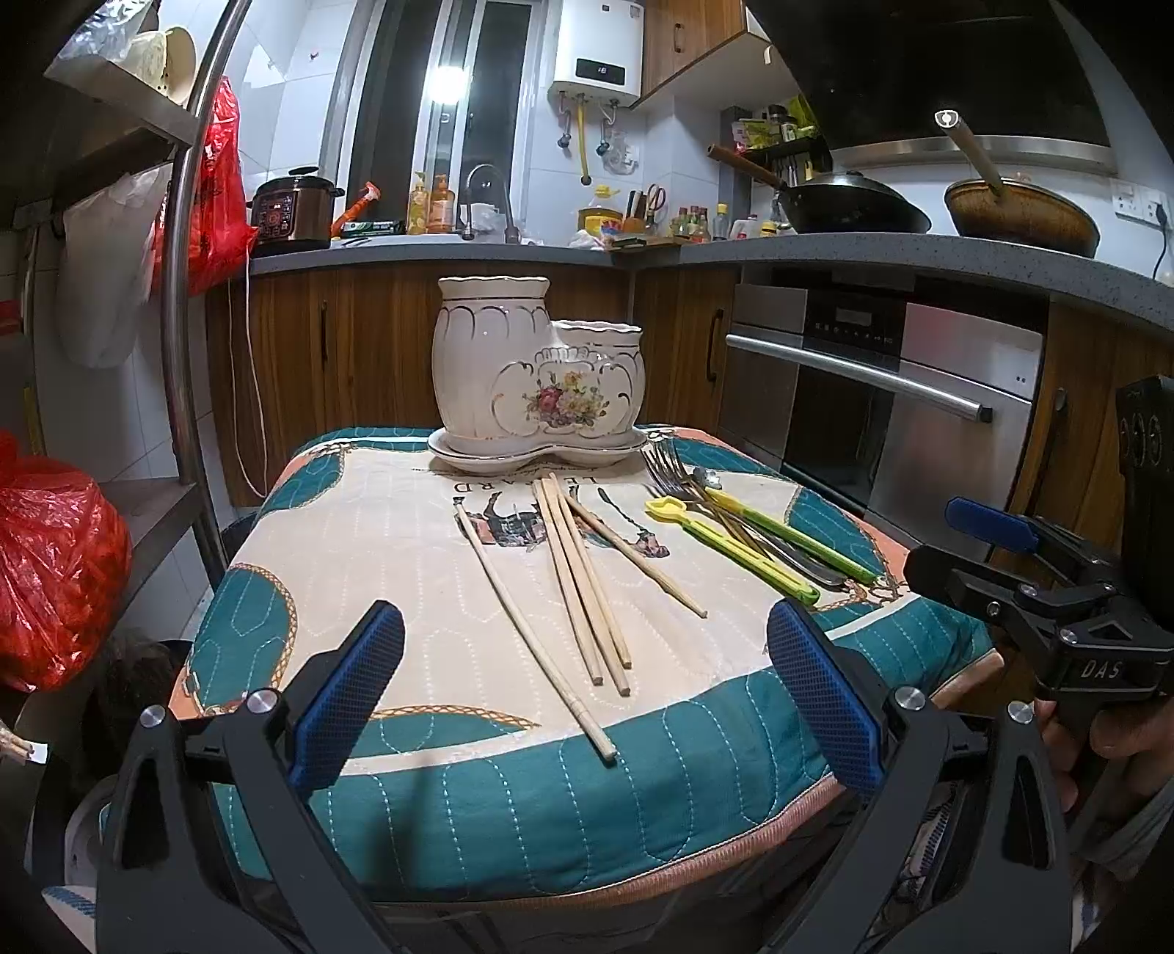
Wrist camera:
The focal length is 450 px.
1. From the camera, how far is the ceramic utensil holder at pixel column 534, row 366? Measure in millimeters. No need to be exact. Use a full sentence.
The camera sees the ceramic utensil holder at pixel column 534, row 366 at a depth of 317 millimetres.
2. Distance, the ceramic utensil holder at pixel column 534, row 366 to the quilted cloth at pixel column 412, row 791? Measure in millimeters. No need to be exact. Reply in plain English.
Straight-line distance, the ceramic utensil holder at pixel column 534, row 366 to the quilted cloth at pixel column 412, row 791: 275 millimetres.
3. How wide is the ceramic utensil holder at pixel column 534, row 366 from the gripper's point of view? Measure in millimeters. No need to be exact. Use a full sentence.
Side to side, the width of the ceramic utensil holder at pixel column 534, row 366 is about 168 millimetres.
